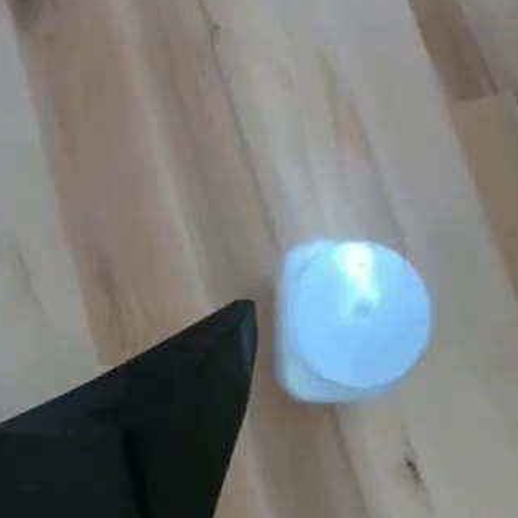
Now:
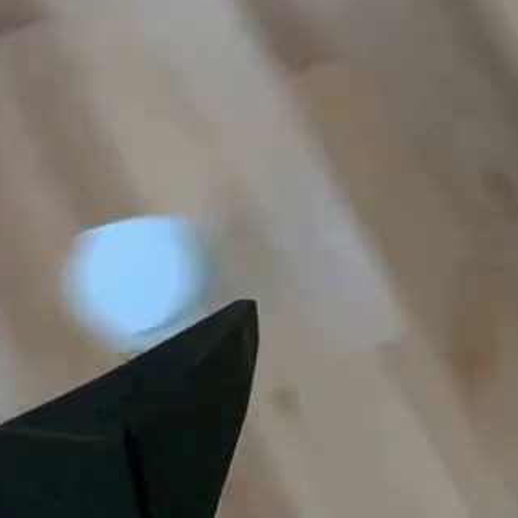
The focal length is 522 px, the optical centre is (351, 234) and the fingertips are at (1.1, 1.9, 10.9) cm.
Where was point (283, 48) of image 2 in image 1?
[450, 67]
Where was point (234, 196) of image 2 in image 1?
[387, 221]
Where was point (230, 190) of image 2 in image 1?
[383, 213]
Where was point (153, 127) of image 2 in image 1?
[305, 124]
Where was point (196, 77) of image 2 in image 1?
[358, 78]
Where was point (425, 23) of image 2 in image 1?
out of view
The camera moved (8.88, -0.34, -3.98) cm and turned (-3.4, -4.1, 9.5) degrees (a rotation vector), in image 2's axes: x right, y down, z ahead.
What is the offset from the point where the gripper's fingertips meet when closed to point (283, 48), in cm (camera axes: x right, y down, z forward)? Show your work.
Match in image 1: (450, 67)
Lens distortion: small
With the camera's turn undone = (450, 67) rotated by (3.4, 4.1, -9.5) degrees = (459, 12)
Shift in x = 459 - 283 = 176 px
Pixels from centre = 459 - 351 = 108 px
Depth = (focal length * move right - pixels from centre * move ahead) / shift = (522 * 8.88 - 108 * (-3.98)) / 176 = (4635.36 - (-429.84)) / 176 = 5065.2 / 176 = 28.8 cm
Right of the camera = (x - centre x) * depth / focal length = (283 - 351) * 28.8 / 522 = -3.8 cm
Down from the camera = (y - centre y) * depth / focal length = (48 - 234) * 28.8 / 522 = -10.3 cm
Offset = (right, down, depth) - fingertips = (-3.8, -10.3, 28.8) - (1.1, 1.9, 10.9) = (-4.9, -12.2, 17.9) cm
Is that point where the fingertips would close? no
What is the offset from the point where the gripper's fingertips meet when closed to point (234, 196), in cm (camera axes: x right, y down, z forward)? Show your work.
Match in image 1: (387, 221)
Lens distortion: small
With the camera's turn undone = (387, 221) rotated by (3.4, 4.1, -9.5) degrees = (420, 181)
Shift in x = 420 - 234 = 186 px
Pixels from centre = 420 - 351 = 69 px
Depth = (focal length * move right - pixels from centre * move ahead) / shift = (522 * 8.88 - 69 * (-3.98)) / 186 = (4635.36 - (-274.62)) / 186 = 4909.98 / 186 = 26.4 cm
Right of the camera = (x - centre x) * depth / focal length = (234 - 351) * 26.4 / 522 = -5.9 cm
Down from the camera = (y - centre y) * depth / focal length = (196 - 234) * 26.4 / 522 = -1.9 cm
Offset = (right, down, depth) - fingertips = (-5.9, -1.9, 26.4) - (1.1, 1.9, 10.9) = (-7.0, -3.8, 15.5) cm
Is that point where the fingertips would close? no
